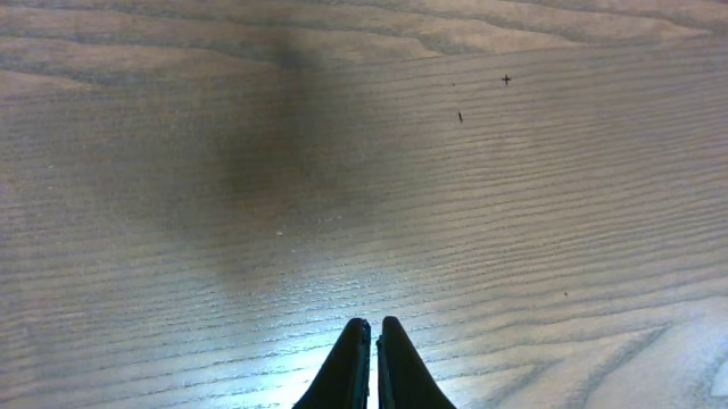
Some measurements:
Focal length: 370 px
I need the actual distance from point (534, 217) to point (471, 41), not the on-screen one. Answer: ~0.108 metres
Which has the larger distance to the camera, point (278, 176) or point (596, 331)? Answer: point (596, 331)
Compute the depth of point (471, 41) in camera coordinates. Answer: ~0.213 metres
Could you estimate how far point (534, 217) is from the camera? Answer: ~0.212 metres
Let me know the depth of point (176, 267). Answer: ~0.173 metres
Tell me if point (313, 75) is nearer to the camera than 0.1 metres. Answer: no
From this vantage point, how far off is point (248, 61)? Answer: ~0.187 metres
